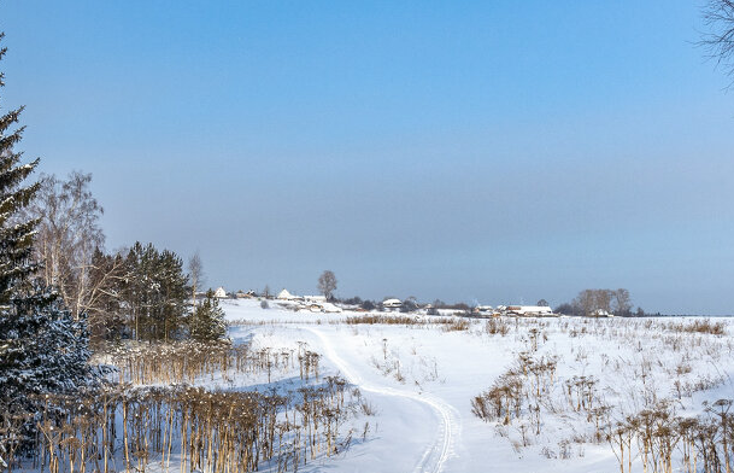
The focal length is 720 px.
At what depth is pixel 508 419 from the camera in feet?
67.6

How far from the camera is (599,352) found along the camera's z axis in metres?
27.8

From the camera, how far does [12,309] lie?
1372 centimetres

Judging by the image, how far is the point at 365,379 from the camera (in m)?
31.7

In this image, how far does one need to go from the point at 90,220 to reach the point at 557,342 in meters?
23.4

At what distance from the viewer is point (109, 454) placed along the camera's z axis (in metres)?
13.0

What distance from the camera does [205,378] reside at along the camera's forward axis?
93.2ft

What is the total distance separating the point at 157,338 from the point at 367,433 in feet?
107

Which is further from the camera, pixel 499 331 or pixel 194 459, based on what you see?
pixel 499 331

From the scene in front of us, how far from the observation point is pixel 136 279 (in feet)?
170

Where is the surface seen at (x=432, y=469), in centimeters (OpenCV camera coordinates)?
(141, 516, 1605)

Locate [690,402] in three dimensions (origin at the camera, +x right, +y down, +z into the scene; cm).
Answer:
(814, 420, 1880)

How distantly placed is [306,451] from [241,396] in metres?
3.09

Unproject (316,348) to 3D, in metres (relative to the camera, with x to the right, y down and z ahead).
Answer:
(-2.90, 6.27, 40.36)

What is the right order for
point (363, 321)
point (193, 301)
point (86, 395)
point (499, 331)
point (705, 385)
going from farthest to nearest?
point (193, 301)
point (363, 321)
point (499, 331)
point (705, 385)
point (86, 395)

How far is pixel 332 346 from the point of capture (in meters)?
41.4

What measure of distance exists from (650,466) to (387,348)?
2517 cm

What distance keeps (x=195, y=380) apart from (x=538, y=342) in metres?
15.1

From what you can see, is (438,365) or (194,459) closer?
(194,459)

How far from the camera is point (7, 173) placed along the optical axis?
1599 centimetres

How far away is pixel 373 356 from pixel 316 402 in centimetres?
1768

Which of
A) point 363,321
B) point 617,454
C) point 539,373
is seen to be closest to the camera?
point 617,454

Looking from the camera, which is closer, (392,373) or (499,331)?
(392,373)
